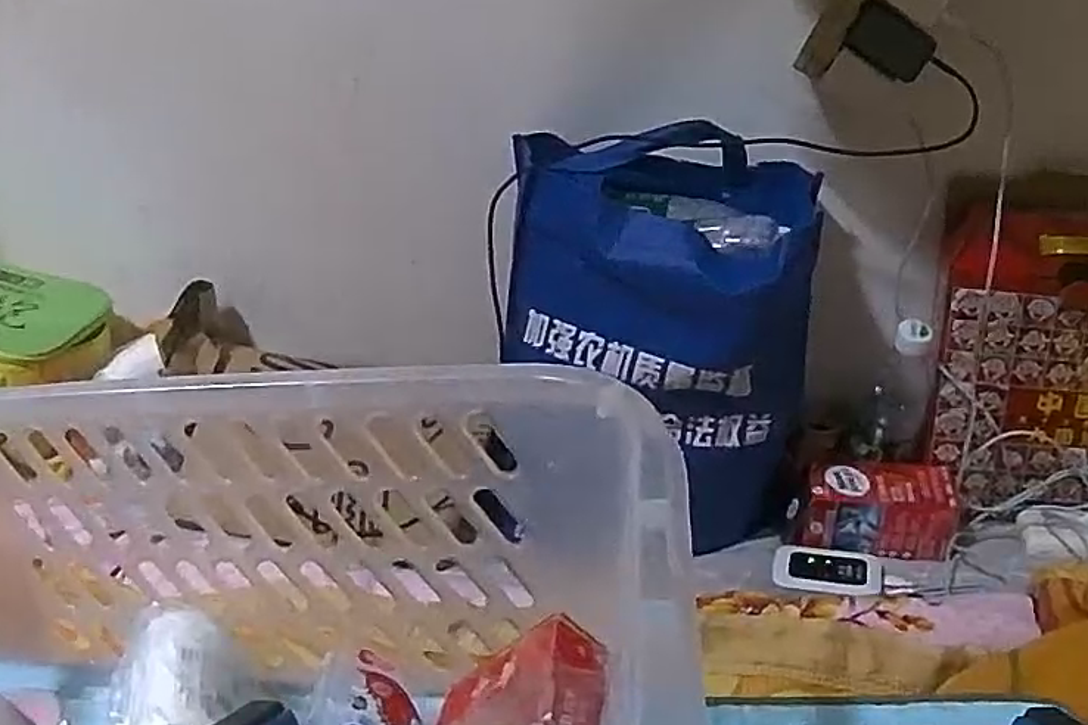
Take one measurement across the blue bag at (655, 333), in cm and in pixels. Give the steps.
Real span ≈ 25.4 cm
Opposite edges: (501, 322), (808, 344)
Span in pixels = √((808 − 501)² + (344 − 322)²) = 308 px
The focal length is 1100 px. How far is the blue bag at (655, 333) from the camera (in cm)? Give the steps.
Depth = focal length × real span / span in pixels = 1100 × 25.4 / 308 = 90.7 cm
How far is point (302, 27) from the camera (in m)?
0.888
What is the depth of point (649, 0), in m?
0.854
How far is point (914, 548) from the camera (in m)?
0.960
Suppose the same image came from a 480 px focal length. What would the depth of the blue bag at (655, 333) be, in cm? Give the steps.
Depth = focal length × real span / span in pixels = 480 × 25.4 / 308 = 39.6 cm
